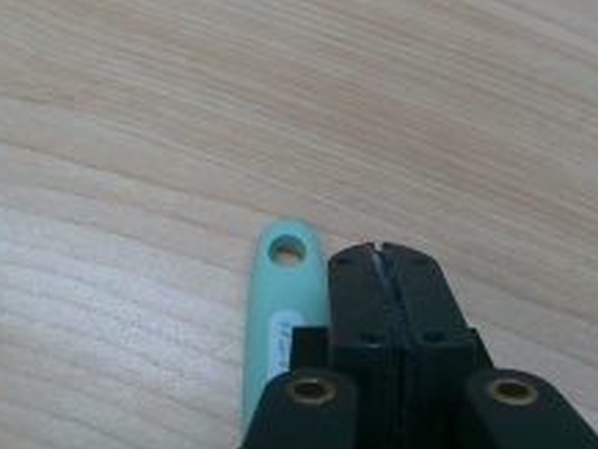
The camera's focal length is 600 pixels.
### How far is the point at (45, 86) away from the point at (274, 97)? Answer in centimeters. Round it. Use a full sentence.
The actual distance between the point at (45, 86) and the point at (274, 97) is close to 6 centimeters.

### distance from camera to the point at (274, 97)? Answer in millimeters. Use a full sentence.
In camera coordinates, the point at (274, 97) has a depth of 155 millimeters.

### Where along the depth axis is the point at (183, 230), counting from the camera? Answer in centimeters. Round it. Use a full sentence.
Relative to the camera, the point at (183, 230) sits at a depth of 14 centimeters.

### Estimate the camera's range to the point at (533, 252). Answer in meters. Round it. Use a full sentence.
The distance between the lens and the point at (533, 252) is 0.13 meters.

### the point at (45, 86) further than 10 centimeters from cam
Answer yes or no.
Yes.

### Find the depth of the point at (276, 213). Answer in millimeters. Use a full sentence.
Seen from the camera, the point at (276, 213) lies at a depth of 140 millimeters.

